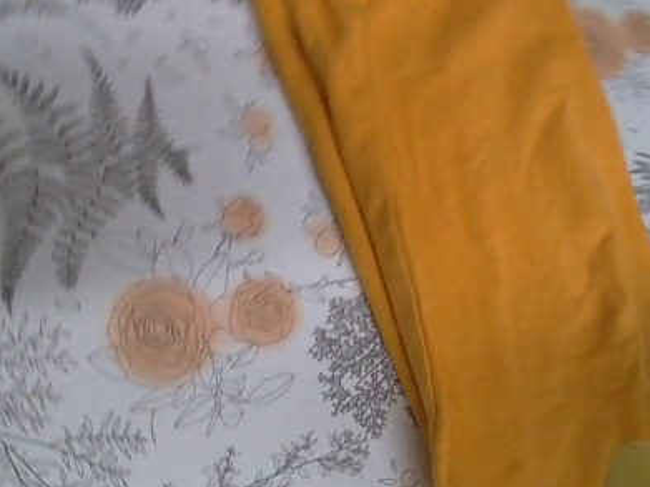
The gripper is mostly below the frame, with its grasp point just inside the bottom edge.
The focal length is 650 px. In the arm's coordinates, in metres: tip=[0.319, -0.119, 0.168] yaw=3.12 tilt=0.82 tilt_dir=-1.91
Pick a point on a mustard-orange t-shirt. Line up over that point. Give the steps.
Mustard-orange t-shirt: at (481, 175)
Going straight down, the gripper lands at: (147, 466)
Offset right in the picture ≈ 0.138 m
Offset up in the picture ≈ 0.120 m
Picture right, in the arm's axes = (cos(yaw), sin(yaw)) = (cos(3.12), sin(3.12)) = (-1.000, 0.022)
Picture up, in the arm's axes = (-sin(yaw), cos(yaw)) = (-0.022, -1.000)
Move = offset right · picture right + offset up · picture up = 0.138 · (-1.000, 0.022) + 0.120 · (-0.022, -1.000) = (-0.141, -0.117) m
Goal = tip + move = (0.319, -0.119) + (-0.141, -0.117) = (0.178, -0.236) m
Distance to move = √((-0.141)² + (-0.117)²) = 0.183 m
Lined up already (within 0.02 m)? 0.183 ≥ 0.02, so no
